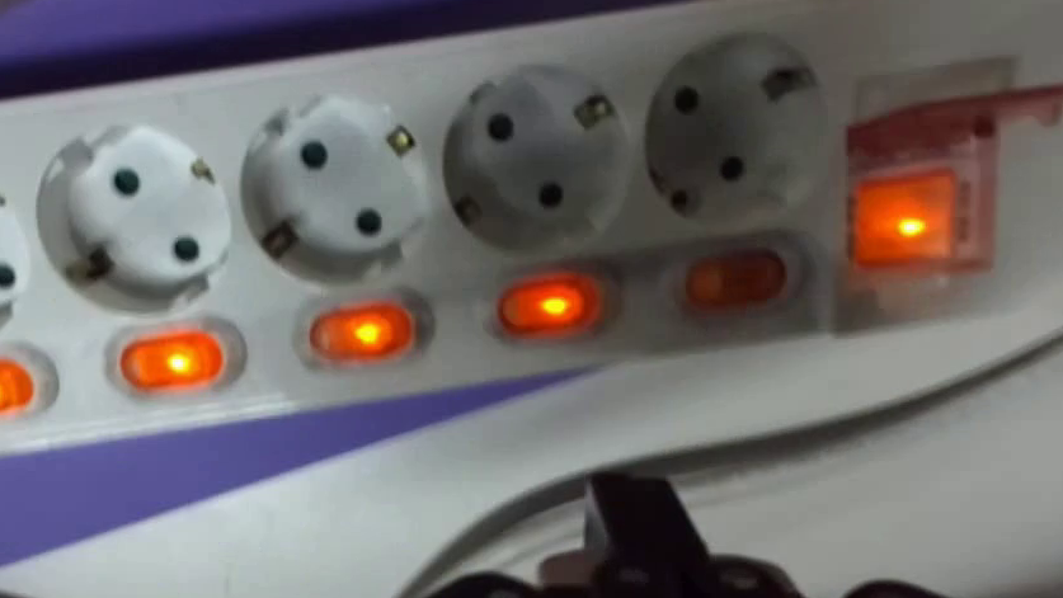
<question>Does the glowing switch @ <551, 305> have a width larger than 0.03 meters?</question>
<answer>No</answer>
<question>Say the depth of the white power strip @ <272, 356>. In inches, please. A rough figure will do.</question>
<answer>8 inches</answer>
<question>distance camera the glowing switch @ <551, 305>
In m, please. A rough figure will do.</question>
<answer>0.21 meters</answer>
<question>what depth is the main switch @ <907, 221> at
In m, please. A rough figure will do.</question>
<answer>0.20 meters</answer>
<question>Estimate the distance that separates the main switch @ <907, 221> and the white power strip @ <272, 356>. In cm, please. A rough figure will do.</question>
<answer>14 centimeters</answer>
